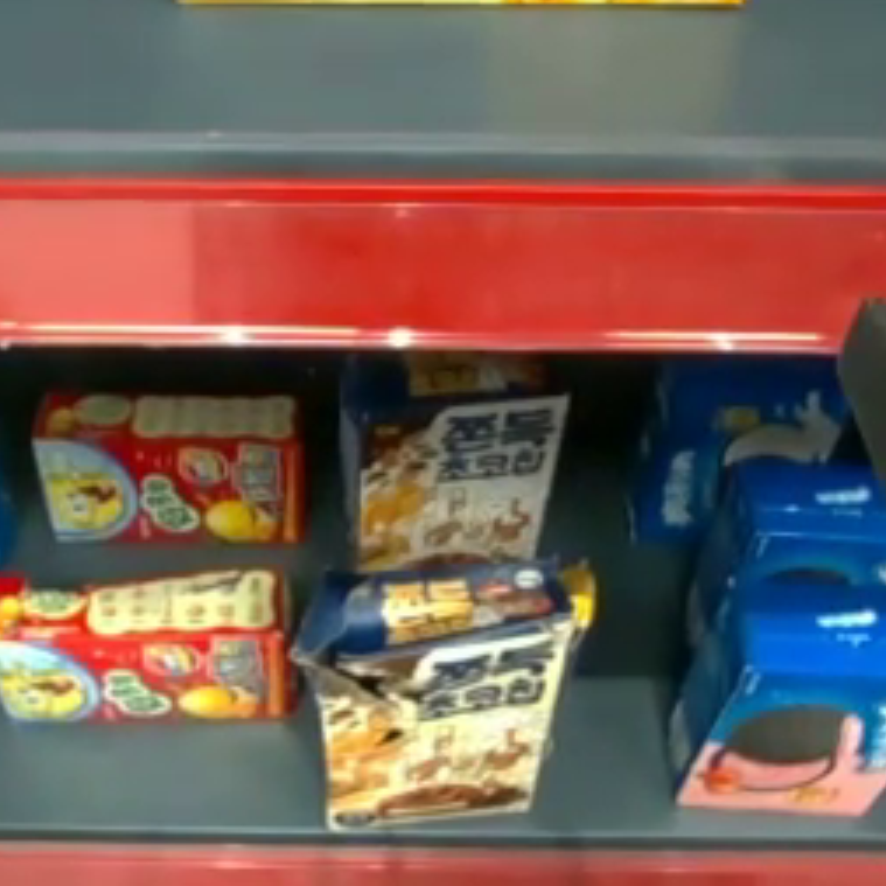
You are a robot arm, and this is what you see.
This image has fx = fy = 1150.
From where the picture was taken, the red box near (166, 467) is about 62.3 centimeters away.
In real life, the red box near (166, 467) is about 14.3 centimeters long.
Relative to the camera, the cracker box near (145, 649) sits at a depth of 55.7 centimeters.
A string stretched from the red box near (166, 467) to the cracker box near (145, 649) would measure 10.7 centimeters.
